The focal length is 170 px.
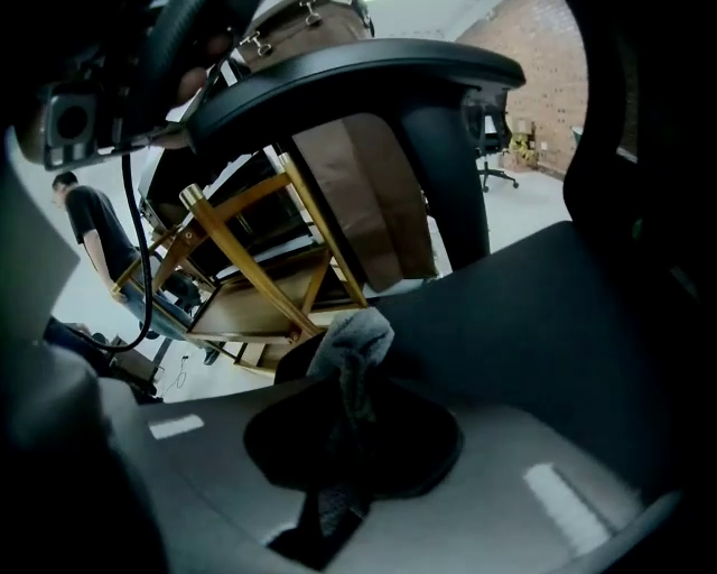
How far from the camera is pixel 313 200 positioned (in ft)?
1.188

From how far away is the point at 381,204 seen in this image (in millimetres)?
446

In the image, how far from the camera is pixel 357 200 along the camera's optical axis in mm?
429

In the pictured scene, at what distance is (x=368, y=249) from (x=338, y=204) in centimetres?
16.8

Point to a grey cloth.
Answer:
(354, 342)

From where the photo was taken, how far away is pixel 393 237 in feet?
1.700

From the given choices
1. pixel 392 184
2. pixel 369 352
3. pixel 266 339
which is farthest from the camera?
pixel 392 184

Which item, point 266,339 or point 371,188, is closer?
point 266,339

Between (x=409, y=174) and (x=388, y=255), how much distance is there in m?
0.262

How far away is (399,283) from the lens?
2.171ft

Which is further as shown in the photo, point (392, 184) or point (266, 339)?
point (392, 184)

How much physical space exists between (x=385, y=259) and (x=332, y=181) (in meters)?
0.302

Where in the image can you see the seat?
[559, 324]

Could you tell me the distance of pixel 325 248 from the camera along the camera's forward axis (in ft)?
1.446

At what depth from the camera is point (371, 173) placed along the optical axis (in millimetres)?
388

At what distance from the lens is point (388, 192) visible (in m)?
0.415

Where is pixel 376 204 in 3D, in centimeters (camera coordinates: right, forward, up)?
(4.7, 45.0, 23.7)

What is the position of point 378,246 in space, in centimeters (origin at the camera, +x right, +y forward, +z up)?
(5.7, 53.3, 13.6)

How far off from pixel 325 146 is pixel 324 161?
0.131 feet
